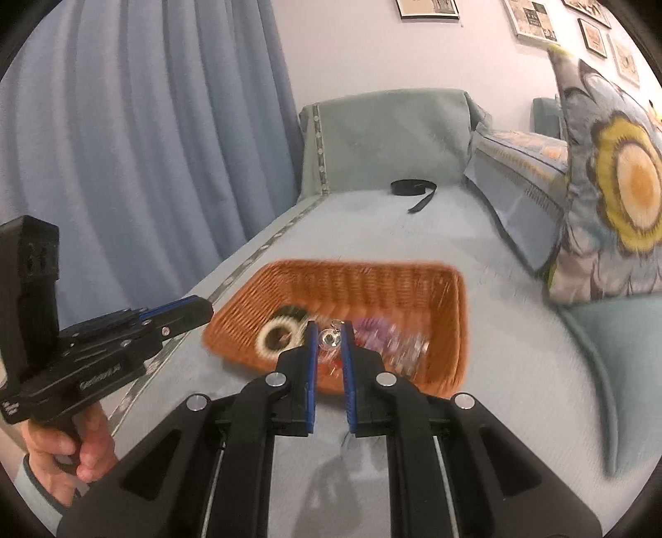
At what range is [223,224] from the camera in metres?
0.775

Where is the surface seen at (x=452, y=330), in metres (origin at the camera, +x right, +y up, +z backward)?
(0.116, -0.058, -0.217)

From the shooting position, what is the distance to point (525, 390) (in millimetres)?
190

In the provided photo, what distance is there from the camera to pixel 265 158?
38.43 inches

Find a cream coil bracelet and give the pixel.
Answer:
(274, 335)

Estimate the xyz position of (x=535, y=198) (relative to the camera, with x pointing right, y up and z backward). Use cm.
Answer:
(41.2, 14.1, -37.2)

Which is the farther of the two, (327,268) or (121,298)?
(121,298)

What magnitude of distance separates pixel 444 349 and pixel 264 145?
102.8 cm

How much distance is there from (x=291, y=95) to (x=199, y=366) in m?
1.315

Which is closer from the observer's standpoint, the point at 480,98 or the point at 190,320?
the point at 190,320

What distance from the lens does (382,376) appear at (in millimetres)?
79

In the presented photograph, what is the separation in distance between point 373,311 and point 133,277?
21.42 inches

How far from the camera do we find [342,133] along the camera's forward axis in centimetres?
102.1

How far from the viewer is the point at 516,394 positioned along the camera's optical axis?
191 mm

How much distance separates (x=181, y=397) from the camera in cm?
26.4

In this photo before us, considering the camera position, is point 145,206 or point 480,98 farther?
point 480,98

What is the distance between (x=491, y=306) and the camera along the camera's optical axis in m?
0.313

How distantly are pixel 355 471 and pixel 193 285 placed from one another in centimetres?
68.9

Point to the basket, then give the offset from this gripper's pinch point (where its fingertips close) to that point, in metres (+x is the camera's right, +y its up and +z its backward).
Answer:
[451, 331], offset (0.116, -0.024, -0.091)
